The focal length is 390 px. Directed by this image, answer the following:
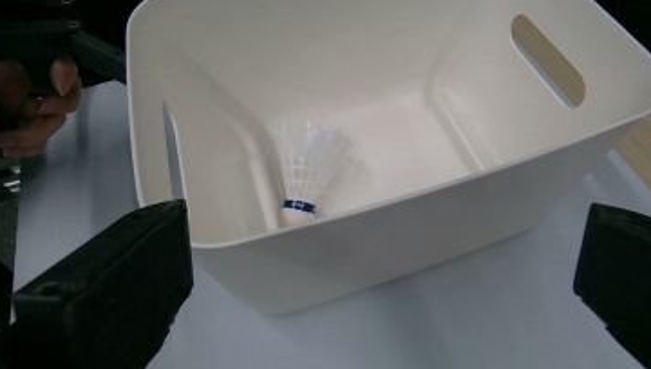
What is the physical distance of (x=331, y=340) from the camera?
27.2 centimetres

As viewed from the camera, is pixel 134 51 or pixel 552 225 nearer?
pixel 134 51

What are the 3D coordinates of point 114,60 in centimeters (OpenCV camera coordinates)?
(-12.9, -7.6, 24.6)

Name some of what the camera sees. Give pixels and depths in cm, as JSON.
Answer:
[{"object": "bin", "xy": [539, 178], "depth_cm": 19.4}]

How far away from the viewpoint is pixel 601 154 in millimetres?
199

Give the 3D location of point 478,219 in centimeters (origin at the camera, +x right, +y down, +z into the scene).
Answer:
(8.7, 2.0, 21.9)

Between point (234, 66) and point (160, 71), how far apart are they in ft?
0.211

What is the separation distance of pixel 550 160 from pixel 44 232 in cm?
36.5

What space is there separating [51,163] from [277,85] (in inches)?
8.48

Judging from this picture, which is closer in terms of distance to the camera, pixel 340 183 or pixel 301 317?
pixel 301 317

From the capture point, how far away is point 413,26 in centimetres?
31.9

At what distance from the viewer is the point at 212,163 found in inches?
12.04

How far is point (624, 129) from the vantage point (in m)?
0.181

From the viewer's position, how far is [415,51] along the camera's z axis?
1.116ft

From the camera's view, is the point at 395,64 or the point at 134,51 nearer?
the point at 134,51

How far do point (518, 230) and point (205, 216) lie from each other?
221mm

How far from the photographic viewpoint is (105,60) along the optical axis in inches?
9.81

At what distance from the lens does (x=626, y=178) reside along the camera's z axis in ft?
1.076
